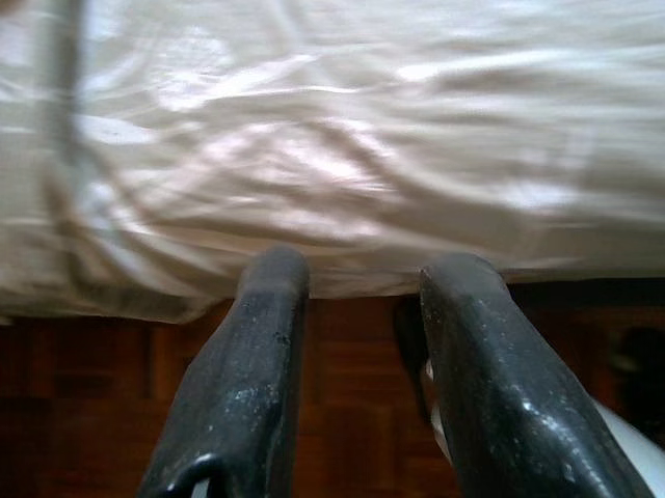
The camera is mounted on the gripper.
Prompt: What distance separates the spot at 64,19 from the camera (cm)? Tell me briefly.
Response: The range from the camera to the spot at 64,19 is 29.3 cm.

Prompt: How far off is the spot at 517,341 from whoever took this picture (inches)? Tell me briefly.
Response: The estimated depth of the spot at 517,341 from the camera is 2.5 in.

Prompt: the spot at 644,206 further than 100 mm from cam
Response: yes

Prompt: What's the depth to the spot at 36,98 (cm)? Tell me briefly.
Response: The range from the camera to the spot at 36,98 is 29.9 cm.

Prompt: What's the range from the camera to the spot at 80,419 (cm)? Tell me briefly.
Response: The spot at 80,419 sits 84.7 cm from the camera.

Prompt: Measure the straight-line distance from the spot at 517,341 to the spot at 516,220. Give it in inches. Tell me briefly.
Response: From the spot at 517,341 to the spot at 516,220 it is 7.8 in.

